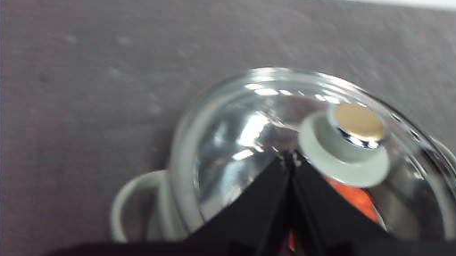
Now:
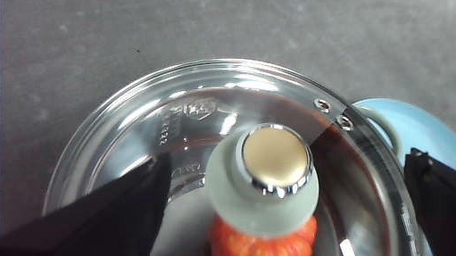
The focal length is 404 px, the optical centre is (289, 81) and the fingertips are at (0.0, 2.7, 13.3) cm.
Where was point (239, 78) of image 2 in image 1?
[327, 94]
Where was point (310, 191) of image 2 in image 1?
[380, 162]
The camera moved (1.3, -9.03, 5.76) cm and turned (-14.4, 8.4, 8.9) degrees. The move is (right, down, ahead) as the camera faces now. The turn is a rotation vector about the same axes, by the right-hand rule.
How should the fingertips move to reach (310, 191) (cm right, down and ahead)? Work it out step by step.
In image 1: (380, 162)
Lens distortion: small
With the camera's turn undone = (380, 162) rotated by (14.4, -8.4, -8.9) degrees = (322, 49)
Shift in y = 49 − 191 = -142 px
Pixels from centre = 49 − 81 = -32 px
Depth = (focal length × move down − pixels from centre × move ahead) / shift = (404 × (-9.03) − (-32) × 5.76) / (-142) = (-3648.12 − (-184.32)) / (-142) = -3463.8 / (-142) = 24.4 cm
Right of the camera = (x − centre x) × depth / focal length = (310 − 289) × 24.4 / 404 = 1.3 cm
Down from the camera = (y − centre y) × depth / focal length = (191 − 81) × 24.4 / 404 = 6.6 cm
From the fingertips = (right, down, depth) − fingertips = (1.3, 6.6, 24.4) − (0.0, 2.7, 13.3) = (1.3, 3.9, 11.1) cm
Between the fingers? no
